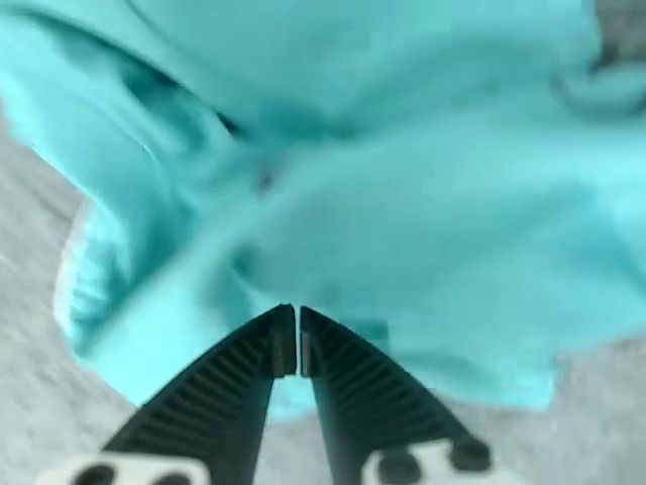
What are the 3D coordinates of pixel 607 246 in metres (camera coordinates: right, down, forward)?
(0.083, 0.002, 0.131)

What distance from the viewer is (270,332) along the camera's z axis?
117 millimetres

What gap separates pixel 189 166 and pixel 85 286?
5.2 cm

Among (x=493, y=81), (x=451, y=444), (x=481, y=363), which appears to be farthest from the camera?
(x=481, y=363)

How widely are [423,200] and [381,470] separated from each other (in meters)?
0.071

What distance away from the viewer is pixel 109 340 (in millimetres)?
146

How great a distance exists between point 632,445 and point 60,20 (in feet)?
0.927

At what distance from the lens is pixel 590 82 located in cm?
10.9

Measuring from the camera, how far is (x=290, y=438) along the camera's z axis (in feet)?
0.702

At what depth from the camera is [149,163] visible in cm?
12.1

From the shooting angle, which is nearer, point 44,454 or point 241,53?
point 241,53

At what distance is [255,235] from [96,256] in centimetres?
4.7

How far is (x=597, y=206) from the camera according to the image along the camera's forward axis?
0.124 m

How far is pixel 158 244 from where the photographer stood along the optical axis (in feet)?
0.432

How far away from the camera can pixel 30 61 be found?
0.349ft

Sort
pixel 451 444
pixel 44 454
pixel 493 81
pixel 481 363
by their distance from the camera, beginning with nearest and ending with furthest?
pixel 451 444
pixel 493 81
pixel 481 363
pixel 44 454

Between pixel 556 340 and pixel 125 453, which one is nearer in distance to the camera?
pixel 125 453

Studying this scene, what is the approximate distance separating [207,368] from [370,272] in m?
0.057

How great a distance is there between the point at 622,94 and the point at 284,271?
3.84 inches

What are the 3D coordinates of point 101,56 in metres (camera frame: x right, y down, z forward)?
(-0.049, -0.042, 0.107)

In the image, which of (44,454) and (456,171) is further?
(44,454)

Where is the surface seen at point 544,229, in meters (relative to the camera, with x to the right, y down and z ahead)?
(0.065, -0.003, 0.129)

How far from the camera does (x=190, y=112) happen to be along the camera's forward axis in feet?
0.377
